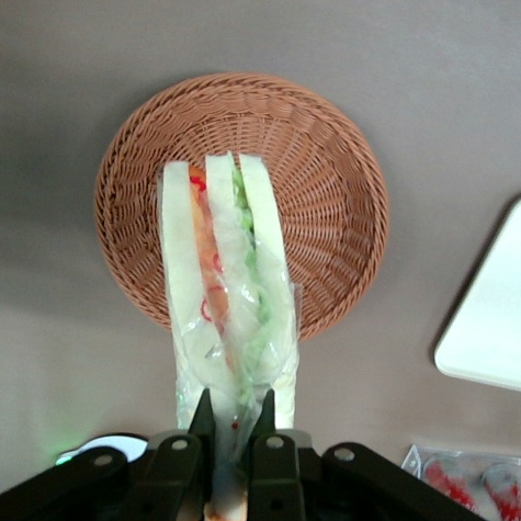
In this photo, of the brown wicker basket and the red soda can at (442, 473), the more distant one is the red soda can.
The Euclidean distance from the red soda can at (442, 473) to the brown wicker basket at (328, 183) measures 48.4 cm.
